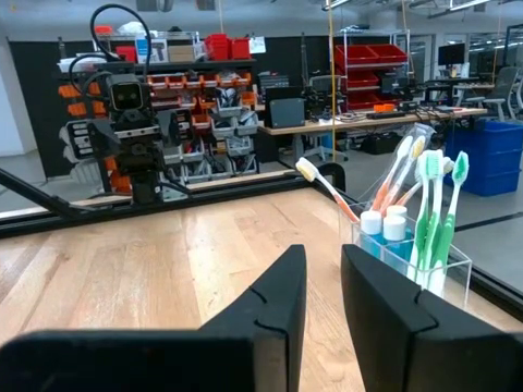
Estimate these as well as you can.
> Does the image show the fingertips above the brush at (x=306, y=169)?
No.
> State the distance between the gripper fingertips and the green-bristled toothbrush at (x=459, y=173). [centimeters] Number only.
31.1
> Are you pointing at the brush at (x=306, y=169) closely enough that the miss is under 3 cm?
No.
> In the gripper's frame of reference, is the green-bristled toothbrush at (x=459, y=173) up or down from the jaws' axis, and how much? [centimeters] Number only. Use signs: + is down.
5.0
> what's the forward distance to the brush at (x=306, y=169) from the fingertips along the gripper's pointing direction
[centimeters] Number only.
34.6
